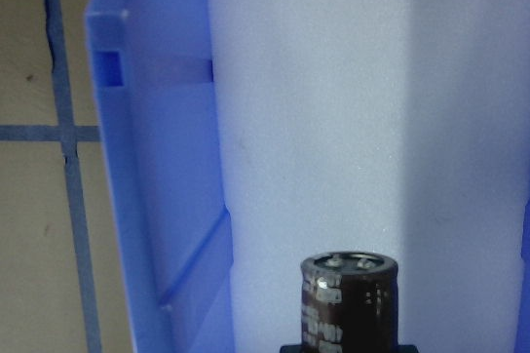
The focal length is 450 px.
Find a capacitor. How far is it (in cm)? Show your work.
Pixel: (349, 295)
Endpoints: (301, 345), (397, 345)
Span in pixels = 397 - 301 = 96 px
True span: about 3.0 cm
Depth = focal length * true span / span in pixels = 450 * 3.0 / 96 = 14.1 cm
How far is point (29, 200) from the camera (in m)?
0.28
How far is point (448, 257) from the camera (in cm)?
28.1
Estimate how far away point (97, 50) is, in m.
0.13
